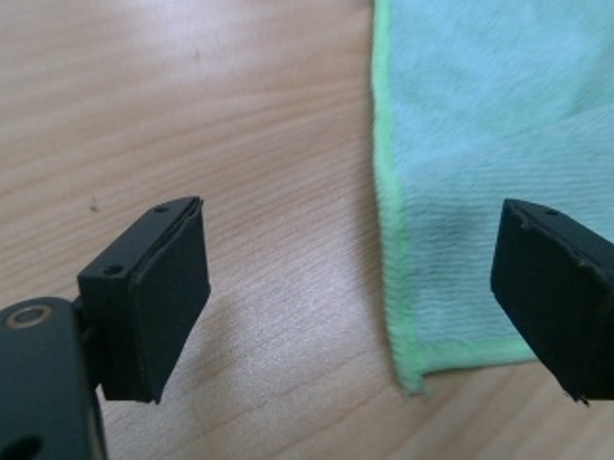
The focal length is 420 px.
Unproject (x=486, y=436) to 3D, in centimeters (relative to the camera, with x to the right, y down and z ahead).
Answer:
(5.0, 5.8, 11.4)

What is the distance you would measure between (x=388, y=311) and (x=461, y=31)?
140 millimetres

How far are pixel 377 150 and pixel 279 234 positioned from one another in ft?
0.162

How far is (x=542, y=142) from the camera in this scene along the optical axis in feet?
0.509

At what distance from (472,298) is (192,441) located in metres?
0.093

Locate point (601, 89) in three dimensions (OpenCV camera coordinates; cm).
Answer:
(13.1, -6.3, 17.8)

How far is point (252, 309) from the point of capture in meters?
0.128

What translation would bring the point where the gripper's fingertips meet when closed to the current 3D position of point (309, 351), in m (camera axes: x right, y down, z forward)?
(-0.008, 0.040, 0.015)

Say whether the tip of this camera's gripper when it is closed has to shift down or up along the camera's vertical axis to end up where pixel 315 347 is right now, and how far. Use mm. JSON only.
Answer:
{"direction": "down", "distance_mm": 39}

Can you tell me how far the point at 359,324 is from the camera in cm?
12.7

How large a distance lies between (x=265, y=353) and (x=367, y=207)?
6.1 cm

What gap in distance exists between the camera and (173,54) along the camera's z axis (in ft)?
0.587

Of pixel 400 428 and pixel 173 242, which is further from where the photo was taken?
pixel 400 428

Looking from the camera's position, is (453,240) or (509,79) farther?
(509,79)

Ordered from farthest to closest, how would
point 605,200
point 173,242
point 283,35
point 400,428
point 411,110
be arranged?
point 283,35 → point 411,110 → point 605,200 → point 400,428 → point 173,242

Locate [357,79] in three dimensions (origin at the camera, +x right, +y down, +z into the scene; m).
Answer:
(0.022, -0.064, 0.177)

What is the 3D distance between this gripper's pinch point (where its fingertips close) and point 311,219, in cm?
3.7

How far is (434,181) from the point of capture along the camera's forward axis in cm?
13.4

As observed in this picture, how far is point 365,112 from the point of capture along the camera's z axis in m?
0.169

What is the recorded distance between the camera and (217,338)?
12.3cm

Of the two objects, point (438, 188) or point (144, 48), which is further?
point (144, 48)

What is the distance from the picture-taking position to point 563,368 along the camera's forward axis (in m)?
0.076

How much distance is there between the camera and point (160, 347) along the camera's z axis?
76 mm

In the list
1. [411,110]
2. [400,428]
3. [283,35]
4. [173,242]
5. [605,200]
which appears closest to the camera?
[173,242]

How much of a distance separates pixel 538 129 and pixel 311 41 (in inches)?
4.09

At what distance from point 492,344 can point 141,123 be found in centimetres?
14.6

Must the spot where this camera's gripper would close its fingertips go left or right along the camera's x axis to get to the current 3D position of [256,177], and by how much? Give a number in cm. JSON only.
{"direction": "left", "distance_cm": 2.7}
